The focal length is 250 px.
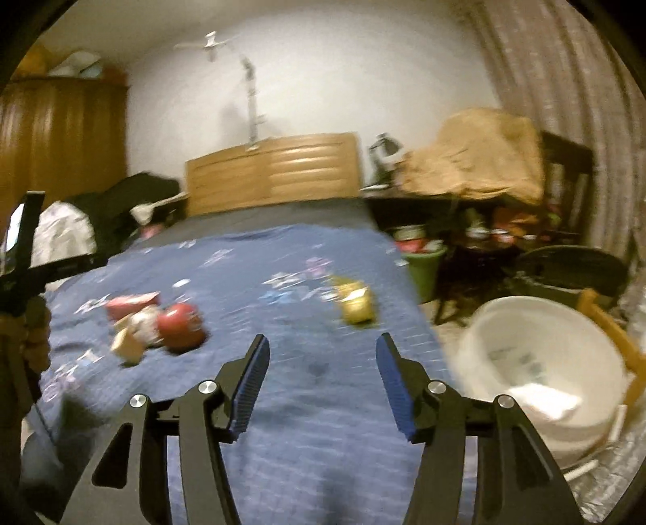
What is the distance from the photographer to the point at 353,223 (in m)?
1.050

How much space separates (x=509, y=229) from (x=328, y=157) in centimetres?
135.3

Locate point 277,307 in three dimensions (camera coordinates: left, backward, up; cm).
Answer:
(6.9, -37.5, -4.9)

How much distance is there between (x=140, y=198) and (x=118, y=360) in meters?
1.889

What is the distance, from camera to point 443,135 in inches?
58.74

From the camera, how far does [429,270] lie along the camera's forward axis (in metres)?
1.214

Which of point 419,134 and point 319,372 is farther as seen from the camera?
point 419,134

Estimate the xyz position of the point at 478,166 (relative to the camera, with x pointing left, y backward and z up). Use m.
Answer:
(-0.924, -1.159, 0.643)

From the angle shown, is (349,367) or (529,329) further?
(529,329)

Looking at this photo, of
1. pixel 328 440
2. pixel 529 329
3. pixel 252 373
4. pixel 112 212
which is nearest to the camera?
pixel 252 373

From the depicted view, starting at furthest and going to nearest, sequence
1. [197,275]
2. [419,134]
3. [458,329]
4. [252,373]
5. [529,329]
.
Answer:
[419,134]
[458,329]
[197,275]
[529,329]
[252,373]

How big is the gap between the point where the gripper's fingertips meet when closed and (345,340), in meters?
0.159

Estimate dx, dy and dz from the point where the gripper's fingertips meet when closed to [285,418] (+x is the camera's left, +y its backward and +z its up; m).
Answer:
(0.031, -0.049, -0.081)

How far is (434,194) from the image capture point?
1.174 metres

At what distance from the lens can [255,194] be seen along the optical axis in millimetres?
1842

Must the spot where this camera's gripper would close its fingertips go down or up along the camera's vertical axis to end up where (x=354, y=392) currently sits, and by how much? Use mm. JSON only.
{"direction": "down", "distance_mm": 66}

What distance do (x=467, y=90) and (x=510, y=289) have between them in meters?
1.694

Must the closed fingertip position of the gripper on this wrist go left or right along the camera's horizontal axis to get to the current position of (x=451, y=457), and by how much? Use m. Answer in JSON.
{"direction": "right", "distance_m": 0.031}

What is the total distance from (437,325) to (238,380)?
3.988ft

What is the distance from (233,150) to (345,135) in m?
0.919

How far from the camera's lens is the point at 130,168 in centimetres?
183.6

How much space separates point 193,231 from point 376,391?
1.370 metres

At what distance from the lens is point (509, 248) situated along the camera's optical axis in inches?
32.65

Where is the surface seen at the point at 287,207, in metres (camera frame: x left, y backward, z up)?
(0.235, -1.631, 0.461)

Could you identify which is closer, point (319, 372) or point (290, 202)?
point (319, 372)

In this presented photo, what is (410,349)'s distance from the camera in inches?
9.98

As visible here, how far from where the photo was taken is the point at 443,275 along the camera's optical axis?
1179 mm
